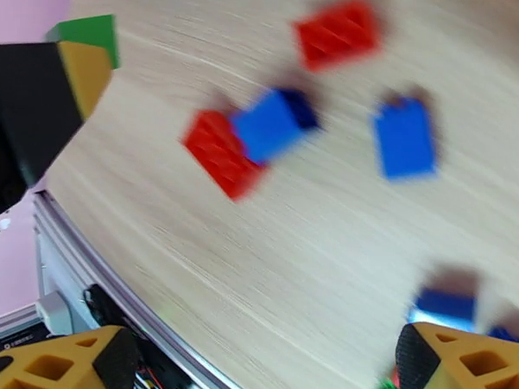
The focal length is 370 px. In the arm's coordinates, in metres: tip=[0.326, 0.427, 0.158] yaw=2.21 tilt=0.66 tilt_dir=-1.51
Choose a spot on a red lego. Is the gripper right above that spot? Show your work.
Red lego: at (339, 34)
Going straight down, the gripper lands at: (397, 219)
Offset right in the picture: about -0.028 m
Offset up in the picture: about 0.109 m
Picture right, in the arm's axes = (cos(yaw), sin(yaw)) = (cos(2.21), sin(2.21)) = (-0.597, 0.803)
Picture up, in the arm's axes = (-sin(yaw), cos(yaw)) = (-0.803, -0.597)
Move = offset right * picture right + offset up * picture up = -0.028 * (-0.597, 0.803) + 0.109 * (-0.803, -0.597) = (-0.071, -0.088) m
Goal = tip + move = (0.326, 0.427) + (-0.071, -0.088) = (0.255, 0.339) m
Length of the move = sqrt((-0.071)^2 + (-0.088)^2) = 0.113 m
Lined up (within 0.02 m)? 0.113 >= 0.02, so no
